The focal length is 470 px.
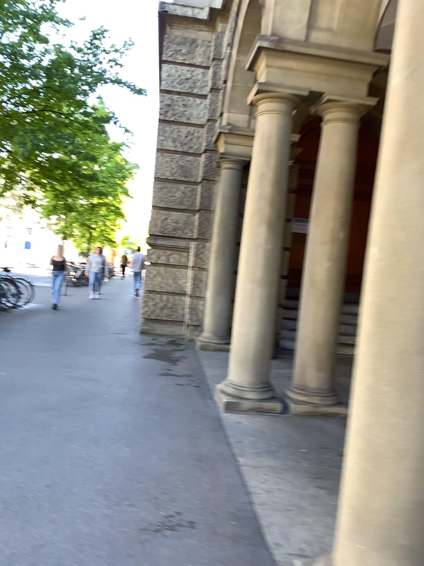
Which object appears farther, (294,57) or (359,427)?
(294,57)

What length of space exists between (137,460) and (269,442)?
1108 millimetres

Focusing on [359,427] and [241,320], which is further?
[241,320]

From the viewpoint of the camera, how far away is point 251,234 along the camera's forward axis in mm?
4605

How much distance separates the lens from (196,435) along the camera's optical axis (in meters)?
3.84

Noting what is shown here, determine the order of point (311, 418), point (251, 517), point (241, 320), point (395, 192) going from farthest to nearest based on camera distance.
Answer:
point (241, 320), point (311, 418), point (251, 517), point (395, 192)

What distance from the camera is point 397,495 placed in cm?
168

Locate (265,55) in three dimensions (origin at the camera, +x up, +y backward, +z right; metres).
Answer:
(2.15, -4.49, 0.49)

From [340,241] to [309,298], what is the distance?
2.13 feet

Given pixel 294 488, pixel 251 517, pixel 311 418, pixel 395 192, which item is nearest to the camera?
pixel 395 192

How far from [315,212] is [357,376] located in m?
3.08

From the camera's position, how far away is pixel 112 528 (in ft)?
8.21

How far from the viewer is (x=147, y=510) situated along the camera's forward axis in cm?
269

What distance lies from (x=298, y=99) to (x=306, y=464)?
339cm

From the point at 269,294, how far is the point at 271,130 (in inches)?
62.7

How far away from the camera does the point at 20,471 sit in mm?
3049

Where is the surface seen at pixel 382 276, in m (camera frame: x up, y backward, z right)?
(0.02, -1.73, 0.62)

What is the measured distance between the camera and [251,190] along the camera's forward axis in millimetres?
4590

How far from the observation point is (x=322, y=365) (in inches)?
186

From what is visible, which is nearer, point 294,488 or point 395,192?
point 395,192

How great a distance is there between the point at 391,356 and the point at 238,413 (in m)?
2.95

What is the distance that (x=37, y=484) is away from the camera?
9.52 ft

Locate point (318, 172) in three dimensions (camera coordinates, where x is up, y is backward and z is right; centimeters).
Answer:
(108, -468, 104)
